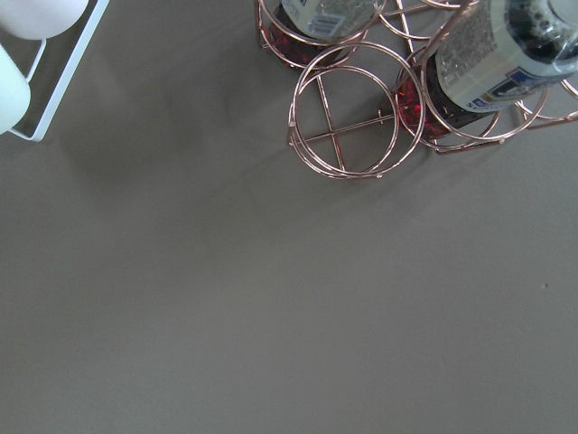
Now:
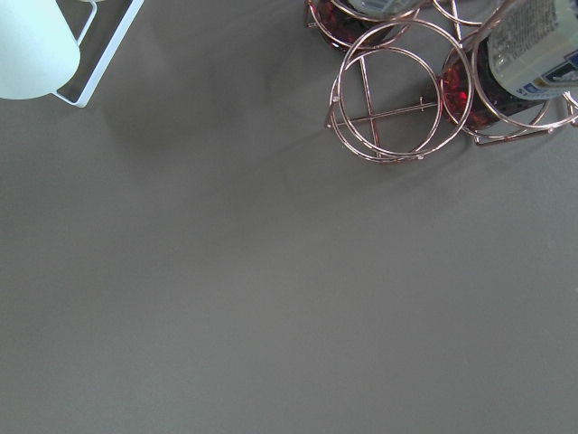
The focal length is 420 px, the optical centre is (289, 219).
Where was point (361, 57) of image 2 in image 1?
[317, 76]
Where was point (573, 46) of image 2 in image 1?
[512, 65]
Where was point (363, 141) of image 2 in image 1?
[322, 163]
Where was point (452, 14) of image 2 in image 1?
[401, 30]
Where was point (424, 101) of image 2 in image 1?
[383, 114]
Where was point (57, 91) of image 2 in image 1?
[12, 128]
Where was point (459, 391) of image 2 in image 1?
[437, 394]
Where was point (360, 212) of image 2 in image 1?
[328, 227]
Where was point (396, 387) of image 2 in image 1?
[377, 396]
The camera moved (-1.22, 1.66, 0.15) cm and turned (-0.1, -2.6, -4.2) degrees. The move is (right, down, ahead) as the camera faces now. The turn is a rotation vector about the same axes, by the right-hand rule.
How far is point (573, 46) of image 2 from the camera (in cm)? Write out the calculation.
Match in image 1: (512, 65)
Lens distortion: small
Corrected for the turn = (512, 65) rotated by (0.1, 2.6, 4.2) degrees = (548, 78)
Parallax in y = 78 − 46 = 32 px
Pixels from centre = 78 − 219 = -141 px
Depth = (focal length × move down − pixels from centre × move ahead) / parallax = (420 × 1.66 − (-141) × 0.15) / 32 = (697.2 − (-21.15)) / 32 = 718.35 / 32 = 22.4 cm
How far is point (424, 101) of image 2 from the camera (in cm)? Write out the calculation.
Match in image 1: (383, 114)
Lens distortion: small
Corrected for the turn = (383, 114) rotated by (0.1, 2.6, 4.2) degrees = (411, 120)
Parallax in y = 120 − 101 = 19 px
Pixels from centre = 120 − 219 = -99 px
Depth = (focal length × move down − pixels from centre × move ahead) / parallax = (420 × 1.66 − (-99) × 0.15) / 19 = (697.2 − (-14.85)) / 19 = 712.05 / 19 = 37.5 cm
